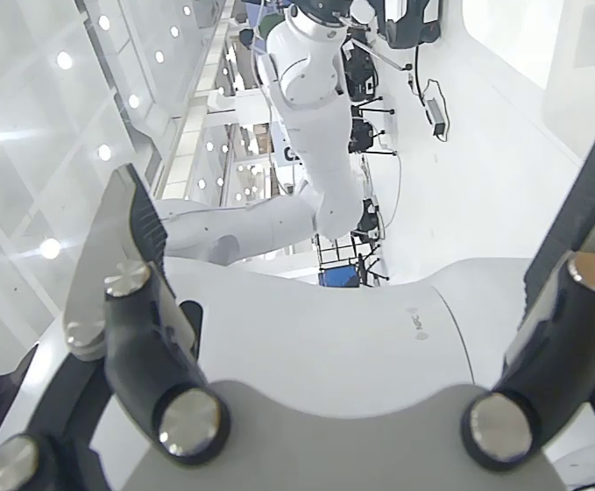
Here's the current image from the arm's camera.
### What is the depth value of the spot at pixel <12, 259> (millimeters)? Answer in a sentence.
The estimated depth of the spot at pixel <12, 259> from the camera is 4175 mm.

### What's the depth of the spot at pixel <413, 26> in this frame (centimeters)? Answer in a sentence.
Measured from the camera, the spot at pixel <413, 26> is 200.4 cm away.

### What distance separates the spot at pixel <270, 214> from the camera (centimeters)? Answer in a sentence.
Looking through the camera, the spot at pixel <270, 214> is about 70.3 cm away.

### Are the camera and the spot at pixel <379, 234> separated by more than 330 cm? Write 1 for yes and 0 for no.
1

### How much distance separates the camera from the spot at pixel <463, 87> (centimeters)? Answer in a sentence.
The spot at pixel <463, 87> sits 205.8 cm from the camera.

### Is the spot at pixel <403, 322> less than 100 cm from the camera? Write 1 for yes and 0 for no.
1

